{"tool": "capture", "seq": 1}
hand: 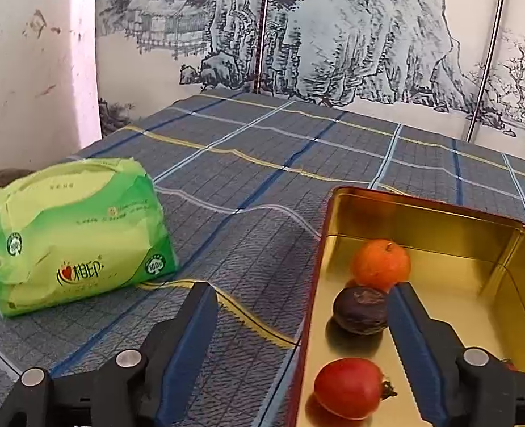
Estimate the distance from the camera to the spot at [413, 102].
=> 0.670 metres.
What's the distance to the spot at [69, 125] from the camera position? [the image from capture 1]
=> 0.918 metres.
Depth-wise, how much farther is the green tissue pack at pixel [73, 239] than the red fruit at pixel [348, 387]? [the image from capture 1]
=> 0.044 metres.
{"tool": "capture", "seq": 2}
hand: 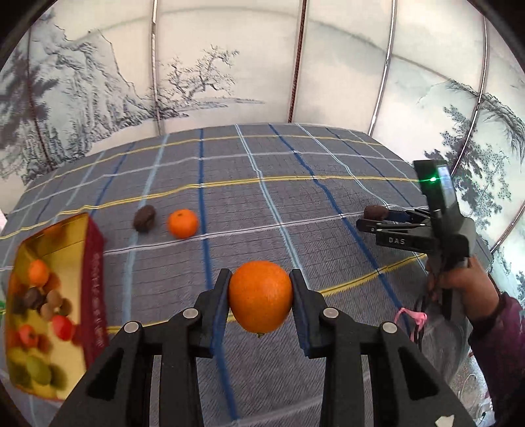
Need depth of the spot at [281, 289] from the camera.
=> 0.094 metres.
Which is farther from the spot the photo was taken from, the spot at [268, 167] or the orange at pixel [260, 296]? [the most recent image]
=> The spot at [268, 167].
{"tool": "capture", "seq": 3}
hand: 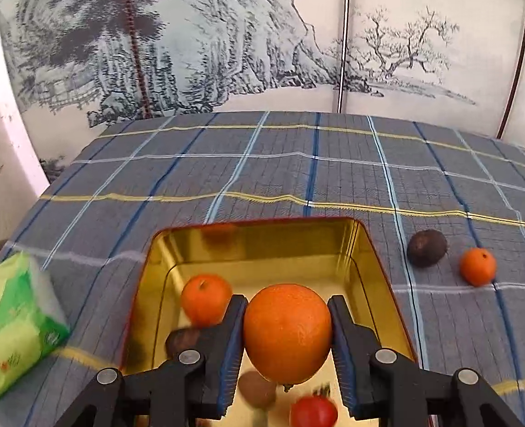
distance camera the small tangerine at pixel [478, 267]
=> 0.203 metres.
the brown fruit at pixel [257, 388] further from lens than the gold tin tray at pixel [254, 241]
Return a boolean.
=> False
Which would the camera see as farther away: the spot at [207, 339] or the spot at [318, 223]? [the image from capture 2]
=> The spot at [318, 223].
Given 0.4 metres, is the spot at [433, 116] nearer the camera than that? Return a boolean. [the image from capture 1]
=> False
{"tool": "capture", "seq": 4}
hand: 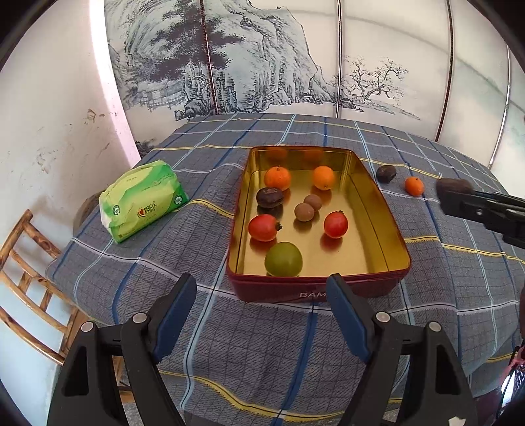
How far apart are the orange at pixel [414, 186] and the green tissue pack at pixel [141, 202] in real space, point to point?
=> 0.440 metres.
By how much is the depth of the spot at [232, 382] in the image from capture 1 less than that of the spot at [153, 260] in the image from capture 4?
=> 0.030 metres.
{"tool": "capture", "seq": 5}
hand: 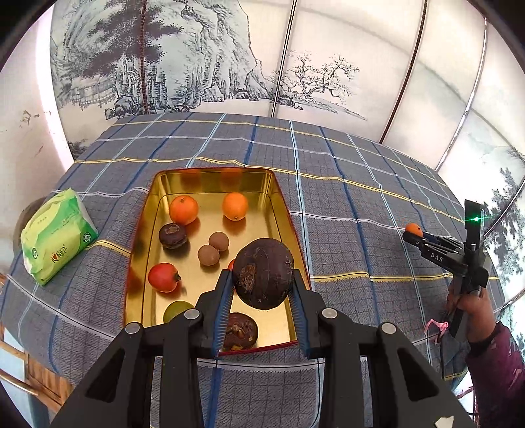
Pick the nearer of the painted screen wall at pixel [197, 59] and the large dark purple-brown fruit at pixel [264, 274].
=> The large dark purple-brown fruit.
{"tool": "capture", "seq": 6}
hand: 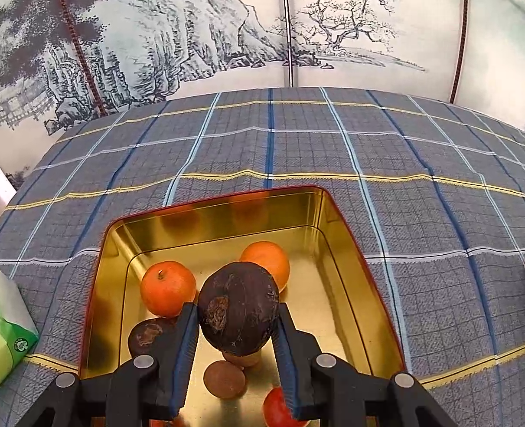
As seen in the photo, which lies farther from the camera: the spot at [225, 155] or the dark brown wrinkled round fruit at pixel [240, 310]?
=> The spot at [225, 155].
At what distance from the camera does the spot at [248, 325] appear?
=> 0.095 metres.
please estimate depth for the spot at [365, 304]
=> 0.154 metres.
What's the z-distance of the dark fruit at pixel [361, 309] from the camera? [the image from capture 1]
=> 0.192 metres.
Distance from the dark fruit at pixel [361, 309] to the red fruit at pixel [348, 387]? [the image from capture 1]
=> 0.057 metres.
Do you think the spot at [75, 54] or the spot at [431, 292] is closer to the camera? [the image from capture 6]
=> The spot at [431, 292].
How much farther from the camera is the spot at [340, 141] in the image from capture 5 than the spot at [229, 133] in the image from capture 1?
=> 0.071 metres.
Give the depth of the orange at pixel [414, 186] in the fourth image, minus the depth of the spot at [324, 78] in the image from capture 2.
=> -0.340 metres.
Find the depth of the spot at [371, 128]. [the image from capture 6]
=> 0.374 metres.
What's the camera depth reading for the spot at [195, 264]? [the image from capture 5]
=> 0.233 metres.
